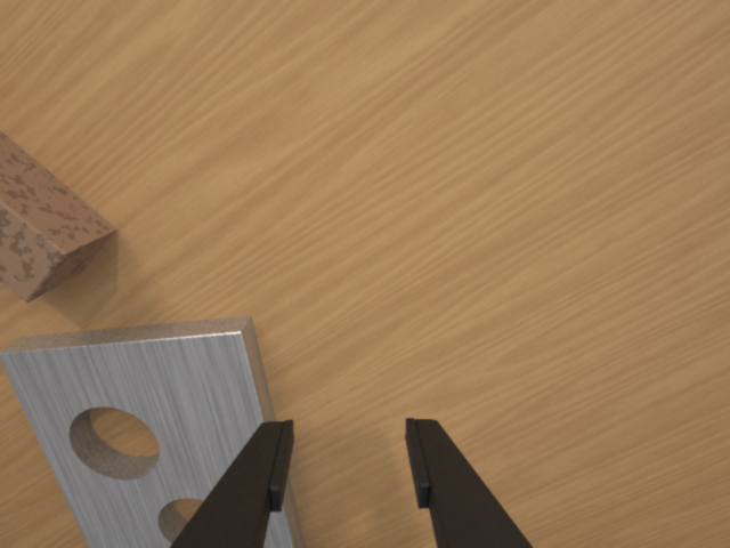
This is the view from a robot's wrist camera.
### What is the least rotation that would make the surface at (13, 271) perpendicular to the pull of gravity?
0°

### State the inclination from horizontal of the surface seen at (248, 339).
88°

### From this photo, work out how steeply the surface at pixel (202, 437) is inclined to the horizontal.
0°

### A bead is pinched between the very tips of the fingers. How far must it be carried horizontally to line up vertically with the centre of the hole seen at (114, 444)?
14.5 cm

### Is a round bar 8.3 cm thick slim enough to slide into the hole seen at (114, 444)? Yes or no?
no

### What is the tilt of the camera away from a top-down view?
21°

